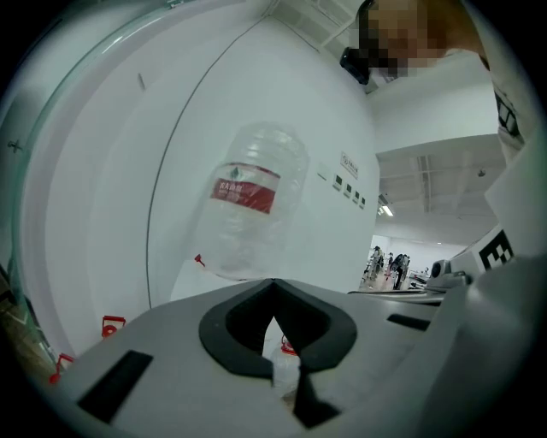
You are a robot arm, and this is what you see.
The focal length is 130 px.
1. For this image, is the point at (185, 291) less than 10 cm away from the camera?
No.
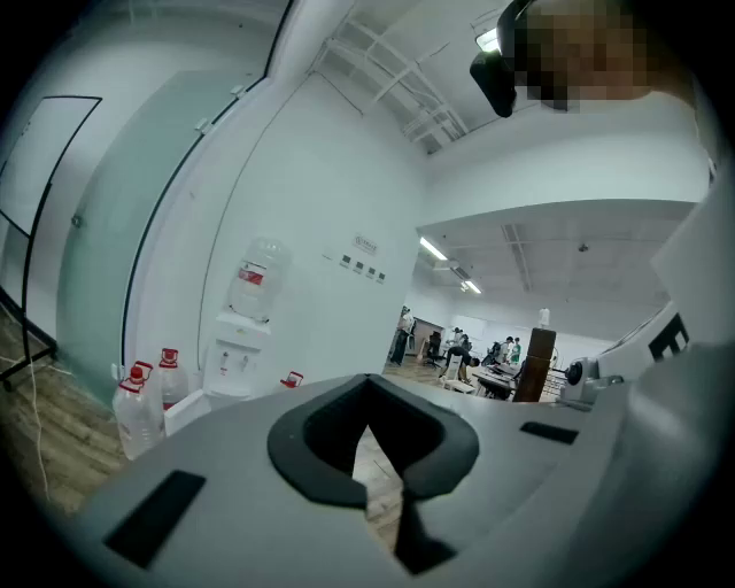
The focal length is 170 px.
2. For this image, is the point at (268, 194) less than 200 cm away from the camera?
Yes.
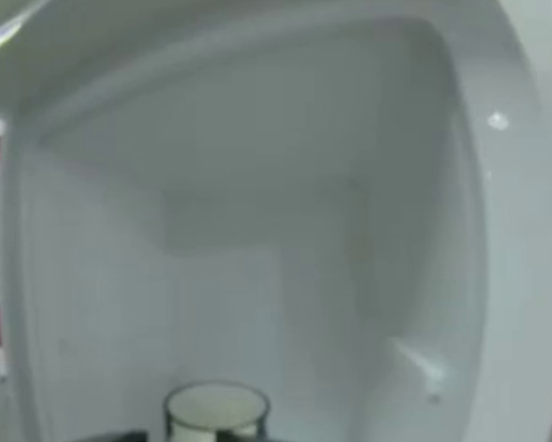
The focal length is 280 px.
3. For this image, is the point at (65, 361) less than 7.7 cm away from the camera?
No.
